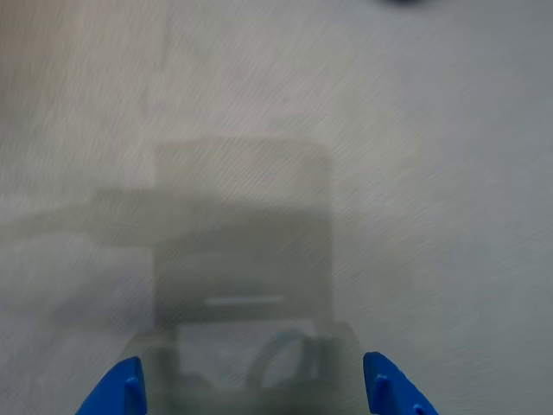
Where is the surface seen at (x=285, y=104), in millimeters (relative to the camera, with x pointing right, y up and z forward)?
(5, 49, 136)

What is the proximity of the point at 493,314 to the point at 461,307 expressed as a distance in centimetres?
1.8

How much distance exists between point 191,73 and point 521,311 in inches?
7.61

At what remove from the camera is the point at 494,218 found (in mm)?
148

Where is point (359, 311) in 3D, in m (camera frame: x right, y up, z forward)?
(0.038, -0.045, 0.137)

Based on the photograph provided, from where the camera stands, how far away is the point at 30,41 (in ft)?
0.40

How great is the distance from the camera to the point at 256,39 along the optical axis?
13.5 cm

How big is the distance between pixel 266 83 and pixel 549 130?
0.15 m

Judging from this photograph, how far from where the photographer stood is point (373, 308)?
0.452 ft

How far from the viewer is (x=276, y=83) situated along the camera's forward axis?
13.6 cm

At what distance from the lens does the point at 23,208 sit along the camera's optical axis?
0.12 metres

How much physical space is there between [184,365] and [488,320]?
143mm

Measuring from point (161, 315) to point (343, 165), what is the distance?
0.10 m

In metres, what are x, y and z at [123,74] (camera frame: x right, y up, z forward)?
(-0.064, 0.058, 0.127)

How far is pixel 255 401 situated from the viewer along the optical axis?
0.13 metres

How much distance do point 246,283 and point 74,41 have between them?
12.5 cm

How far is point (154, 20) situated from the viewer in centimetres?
12.9

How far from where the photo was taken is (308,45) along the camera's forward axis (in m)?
0.14
